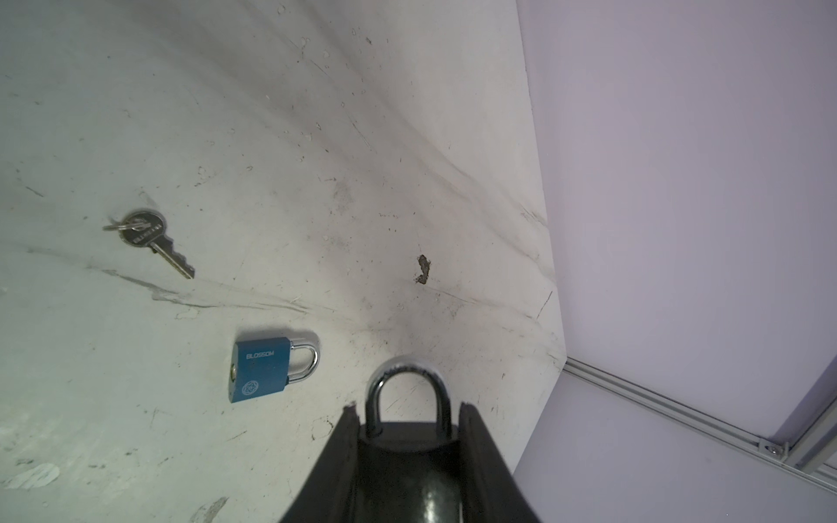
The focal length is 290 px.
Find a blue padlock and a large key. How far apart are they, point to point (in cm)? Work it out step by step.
Blue padlock: pixel (260, 376), depth ≈ 20.2 cm
Large key: pixel (141, 236), depth ≈ 15.8 cm
Gap in the image plane ≈ 9.6 cm
Depth gap = 20.2 - 15.8 = 4.4 cm
Distance = sqrt(gap in the image plane^2 + depth gap^2) = sqrt(9.6^2 + 4.4^2) = 10.6 cm
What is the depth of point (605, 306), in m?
0.60
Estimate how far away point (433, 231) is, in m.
0.32
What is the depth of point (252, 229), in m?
0.20
